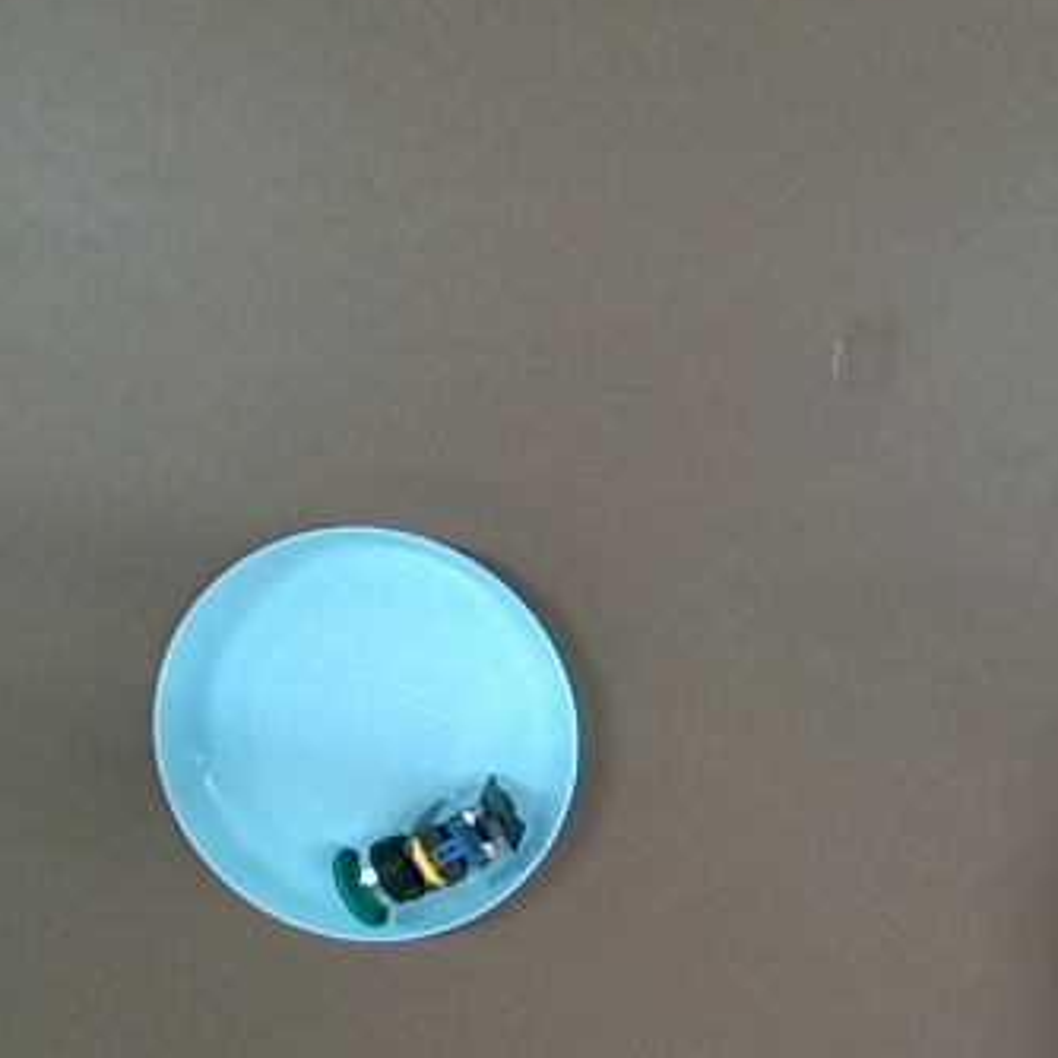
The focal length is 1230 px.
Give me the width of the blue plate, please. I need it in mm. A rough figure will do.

187 mm.

